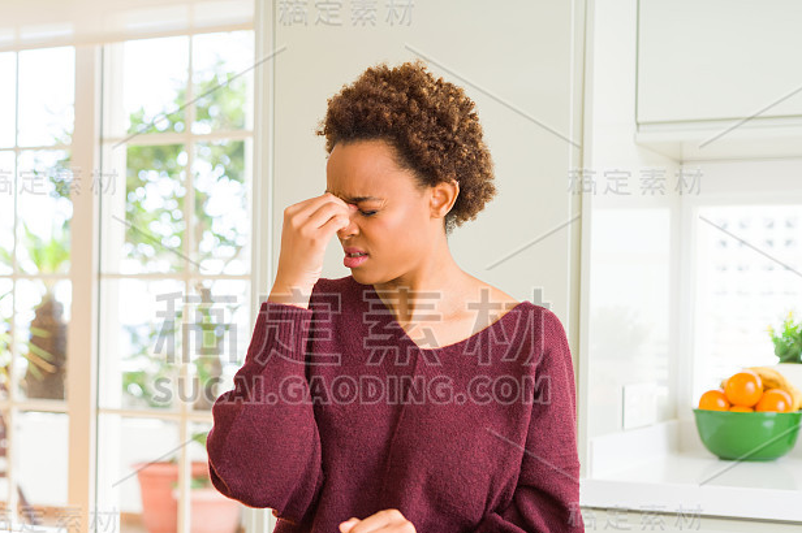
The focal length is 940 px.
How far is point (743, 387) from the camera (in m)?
1.966
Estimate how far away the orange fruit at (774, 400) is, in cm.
195.1
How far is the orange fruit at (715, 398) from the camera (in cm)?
198.8
